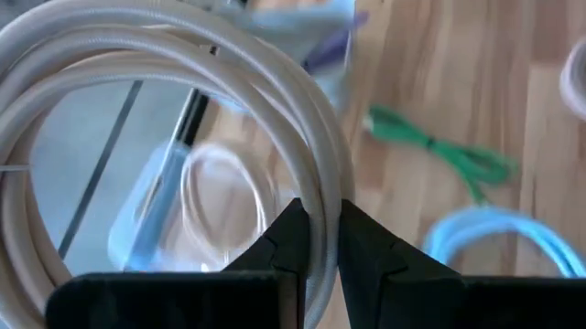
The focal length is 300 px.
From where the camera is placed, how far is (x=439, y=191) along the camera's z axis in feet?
1.034

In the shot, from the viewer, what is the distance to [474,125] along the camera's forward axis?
326 millimetres

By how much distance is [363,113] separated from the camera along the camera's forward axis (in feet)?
1.221

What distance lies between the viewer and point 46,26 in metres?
0.093

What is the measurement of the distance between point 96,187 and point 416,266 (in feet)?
6.451

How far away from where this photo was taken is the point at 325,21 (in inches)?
15.36

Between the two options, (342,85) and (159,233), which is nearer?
(342,85)

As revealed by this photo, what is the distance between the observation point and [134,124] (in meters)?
1.708

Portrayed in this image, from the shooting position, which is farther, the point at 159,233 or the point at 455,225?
the point at 159,233

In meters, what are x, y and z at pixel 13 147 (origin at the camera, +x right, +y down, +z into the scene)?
(-0.099, -0.007, 0.103)

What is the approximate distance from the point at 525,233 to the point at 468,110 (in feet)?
0.463

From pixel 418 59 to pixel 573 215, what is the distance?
0.231 metres

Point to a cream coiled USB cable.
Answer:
(137, 46)

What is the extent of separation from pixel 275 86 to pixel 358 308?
0.069 meters

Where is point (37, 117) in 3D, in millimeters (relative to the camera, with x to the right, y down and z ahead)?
(-91, -18, 103)

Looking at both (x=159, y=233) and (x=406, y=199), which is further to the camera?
(x=159, y=233)

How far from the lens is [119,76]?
0.323 ft

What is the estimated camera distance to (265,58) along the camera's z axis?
9.2 centimetres
